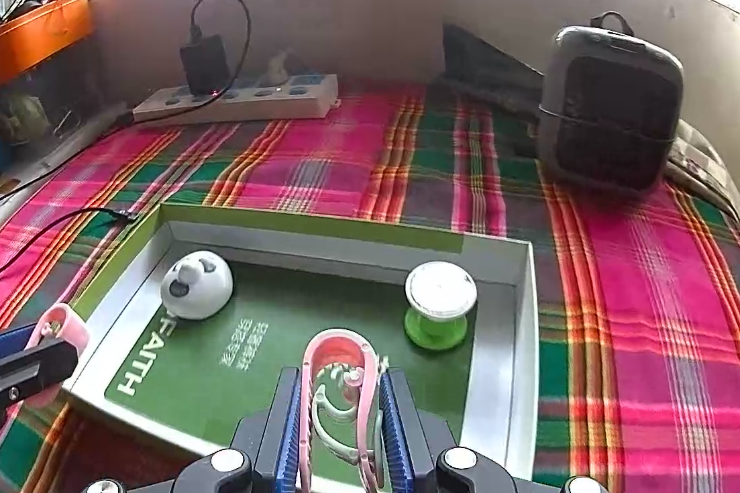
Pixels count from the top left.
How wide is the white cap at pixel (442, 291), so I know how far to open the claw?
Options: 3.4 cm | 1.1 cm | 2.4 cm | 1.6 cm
3.4 cm
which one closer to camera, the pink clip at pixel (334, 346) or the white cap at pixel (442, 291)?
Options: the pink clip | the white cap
the pink clip
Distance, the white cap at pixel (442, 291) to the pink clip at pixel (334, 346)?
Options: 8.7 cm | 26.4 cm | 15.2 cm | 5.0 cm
8.7 cm
